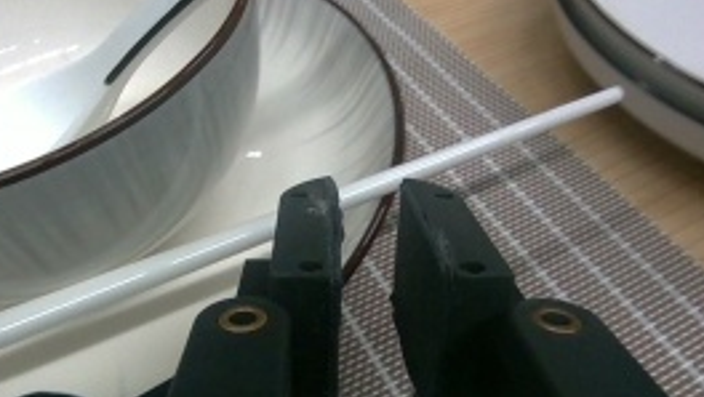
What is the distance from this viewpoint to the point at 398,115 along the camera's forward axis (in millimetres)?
148

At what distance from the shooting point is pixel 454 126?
0.192 metres

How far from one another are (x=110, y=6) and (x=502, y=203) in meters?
0.125

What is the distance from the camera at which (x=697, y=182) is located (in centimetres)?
17.7

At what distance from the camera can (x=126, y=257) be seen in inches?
4.44

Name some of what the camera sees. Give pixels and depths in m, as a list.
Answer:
- white chopstick (150, 273): 0.104 m
- white spoon (150, 27): 0.118 m

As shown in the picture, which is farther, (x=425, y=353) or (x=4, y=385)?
(x=4, y=385)

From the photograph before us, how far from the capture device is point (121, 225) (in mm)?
102

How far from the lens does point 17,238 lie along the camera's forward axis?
0.296ft

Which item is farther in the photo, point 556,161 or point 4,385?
point 556,161

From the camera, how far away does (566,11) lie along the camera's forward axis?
0.178 m

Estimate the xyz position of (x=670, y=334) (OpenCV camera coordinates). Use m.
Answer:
(0.077, 0.033, 0.145)

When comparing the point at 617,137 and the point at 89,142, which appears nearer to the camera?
the point at 89,142

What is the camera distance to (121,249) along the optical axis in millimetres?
109

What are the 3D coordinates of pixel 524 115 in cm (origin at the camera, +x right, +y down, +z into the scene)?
(5.6, -2.7, 19.5)

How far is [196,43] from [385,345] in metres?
0.091

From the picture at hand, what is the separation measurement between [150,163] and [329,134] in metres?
0.081

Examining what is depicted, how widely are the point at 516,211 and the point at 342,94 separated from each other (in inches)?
2.40
